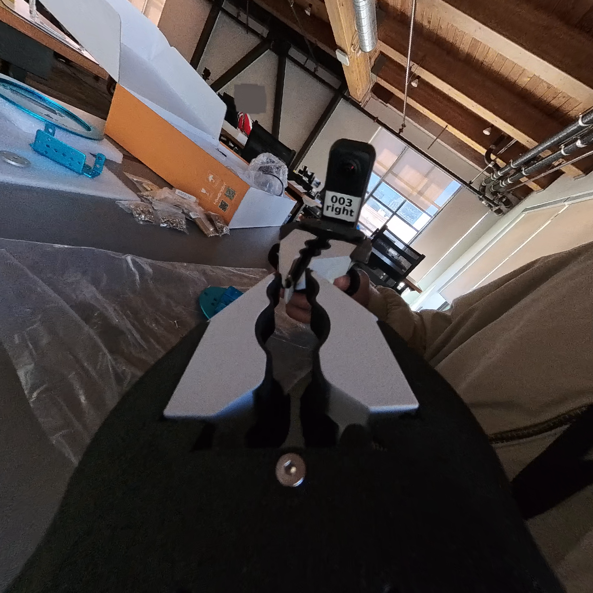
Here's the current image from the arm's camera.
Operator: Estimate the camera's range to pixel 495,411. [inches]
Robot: Approximately 8.9 in.
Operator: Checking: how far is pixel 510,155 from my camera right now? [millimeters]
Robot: Approximately 4328 mm.
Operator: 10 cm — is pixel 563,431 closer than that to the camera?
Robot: Nope.
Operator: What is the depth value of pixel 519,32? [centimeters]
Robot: Approximately 252.1 cm.
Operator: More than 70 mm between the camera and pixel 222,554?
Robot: Nope.
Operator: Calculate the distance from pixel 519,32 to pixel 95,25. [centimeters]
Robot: Approximately 402.1 cm.
